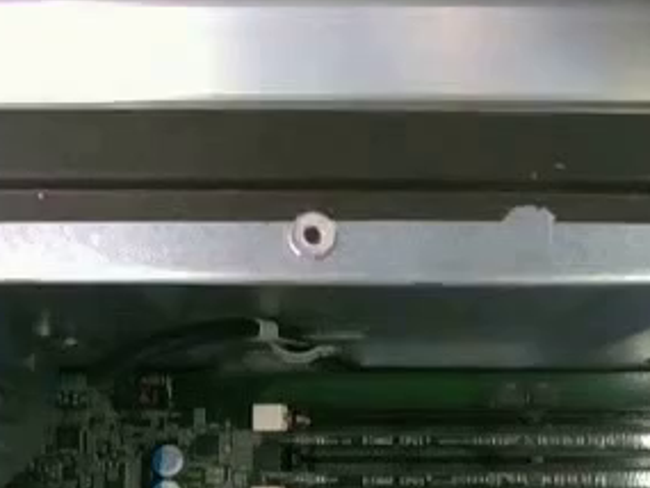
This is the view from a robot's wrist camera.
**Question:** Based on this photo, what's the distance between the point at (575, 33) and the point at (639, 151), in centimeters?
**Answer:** 20.3 centimeters

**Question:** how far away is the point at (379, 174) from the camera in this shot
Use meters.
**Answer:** 0.097 meters

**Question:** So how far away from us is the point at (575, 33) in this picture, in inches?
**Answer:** 11.4 inches

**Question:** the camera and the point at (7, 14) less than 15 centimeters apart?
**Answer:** no

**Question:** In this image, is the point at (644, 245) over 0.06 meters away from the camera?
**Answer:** yes

